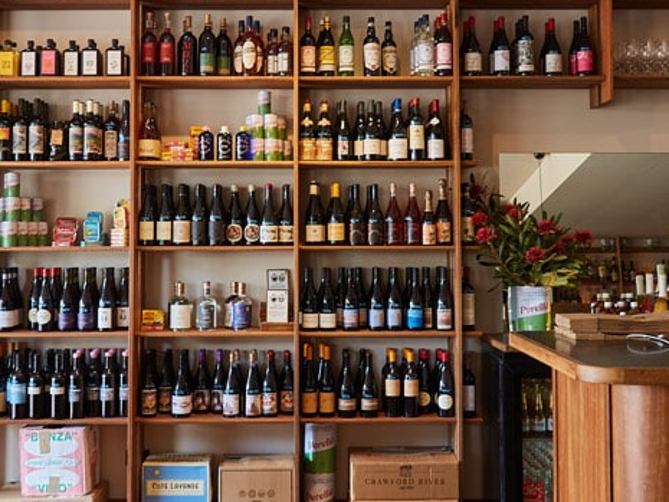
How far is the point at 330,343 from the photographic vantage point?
378 cm

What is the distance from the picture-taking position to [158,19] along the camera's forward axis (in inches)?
149

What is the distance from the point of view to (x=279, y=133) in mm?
3647

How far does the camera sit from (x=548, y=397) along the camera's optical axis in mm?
3409

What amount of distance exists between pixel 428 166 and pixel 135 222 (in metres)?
1.44

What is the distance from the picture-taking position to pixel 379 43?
144 inches

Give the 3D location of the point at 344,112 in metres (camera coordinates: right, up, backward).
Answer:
(0.05, 0.69, -3.71)

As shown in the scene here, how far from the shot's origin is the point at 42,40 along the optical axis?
3.79 meters

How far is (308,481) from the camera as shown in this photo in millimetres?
3566

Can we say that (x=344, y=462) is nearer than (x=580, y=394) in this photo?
No

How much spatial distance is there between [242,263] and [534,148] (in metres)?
1.61

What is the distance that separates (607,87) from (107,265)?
8.61 feet

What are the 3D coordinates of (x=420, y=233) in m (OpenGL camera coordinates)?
(0.42, 0.08, -3.62)

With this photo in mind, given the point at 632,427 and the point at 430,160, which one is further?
the point at 430,160

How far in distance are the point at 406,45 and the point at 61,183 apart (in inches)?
75.6

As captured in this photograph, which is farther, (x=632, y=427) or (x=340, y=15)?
(x=340, y=15)

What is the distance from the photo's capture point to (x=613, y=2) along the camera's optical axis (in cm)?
370

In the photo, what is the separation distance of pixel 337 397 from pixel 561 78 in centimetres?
190

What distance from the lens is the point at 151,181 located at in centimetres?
375

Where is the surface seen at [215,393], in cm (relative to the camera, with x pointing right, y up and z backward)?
(-59, -70, -361)

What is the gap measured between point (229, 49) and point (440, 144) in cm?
115
